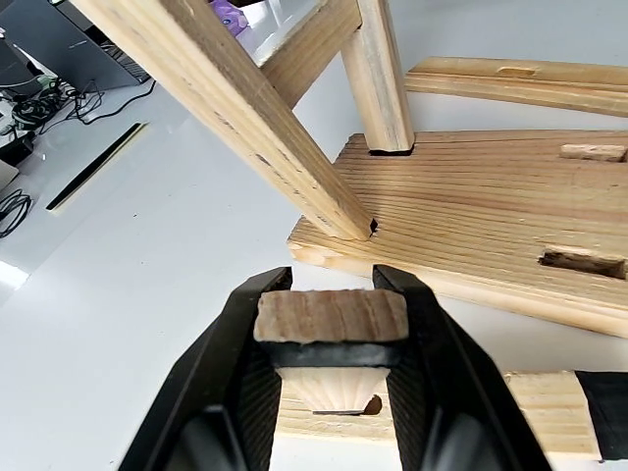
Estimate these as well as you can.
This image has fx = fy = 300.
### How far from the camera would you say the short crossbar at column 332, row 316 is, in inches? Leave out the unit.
2.5

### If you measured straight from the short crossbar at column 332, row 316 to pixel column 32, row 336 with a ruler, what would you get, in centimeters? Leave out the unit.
39.7

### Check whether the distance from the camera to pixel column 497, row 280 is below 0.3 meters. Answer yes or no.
Yes.

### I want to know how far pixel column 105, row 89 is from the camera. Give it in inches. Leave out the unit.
31.7

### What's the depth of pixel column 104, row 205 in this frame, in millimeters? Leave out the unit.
423

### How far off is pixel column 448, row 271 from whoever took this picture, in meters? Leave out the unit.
0.171

